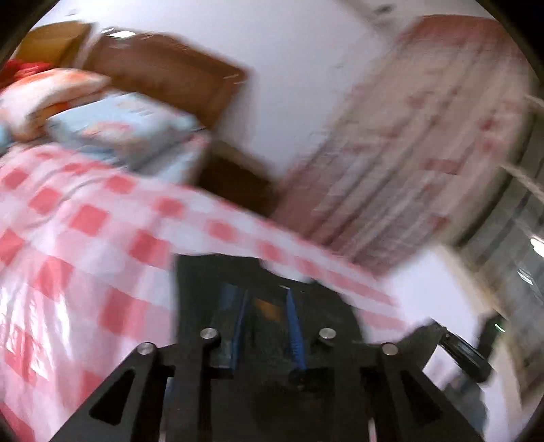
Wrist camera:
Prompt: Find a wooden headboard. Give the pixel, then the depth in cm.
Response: (170,74), 108.4 cm

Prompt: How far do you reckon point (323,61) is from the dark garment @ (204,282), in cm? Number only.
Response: 183.5

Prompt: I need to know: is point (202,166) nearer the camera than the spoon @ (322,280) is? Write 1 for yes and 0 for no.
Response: can't see any spoon

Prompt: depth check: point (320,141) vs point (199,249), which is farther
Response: point (320,141)

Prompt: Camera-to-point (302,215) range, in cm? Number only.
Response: 135.5

